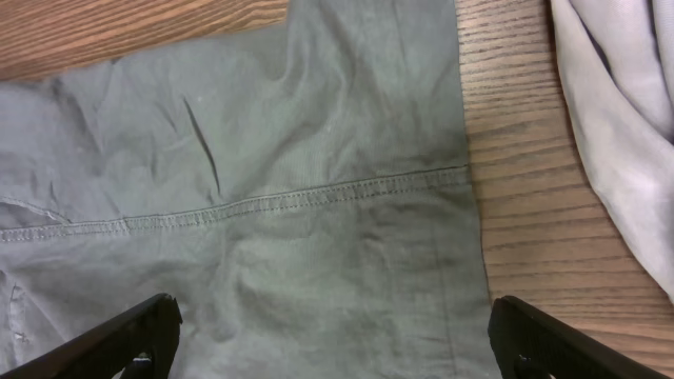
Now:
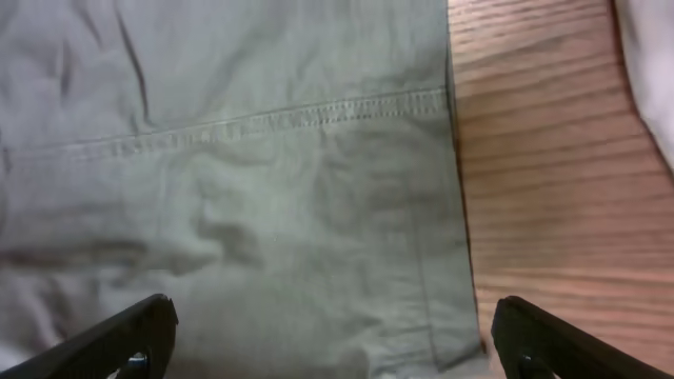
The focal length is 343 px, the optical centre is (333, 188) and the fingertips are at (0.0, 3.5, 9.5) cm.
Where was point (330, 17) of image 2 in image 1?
[365, 109]
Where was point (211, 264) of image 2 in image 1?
[249, 329]
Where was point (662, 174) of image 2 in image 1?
[615, 238]
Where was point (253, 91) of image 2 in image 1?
[295, 170]
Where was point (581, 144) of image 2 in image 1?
[547, 211]
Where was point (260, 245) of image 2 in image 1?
[295, 311]
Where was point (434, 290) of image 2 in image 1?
[461, 349]
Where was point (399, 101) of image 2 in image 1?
[427, 178]
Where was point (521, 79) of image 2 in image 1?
[495, 155]
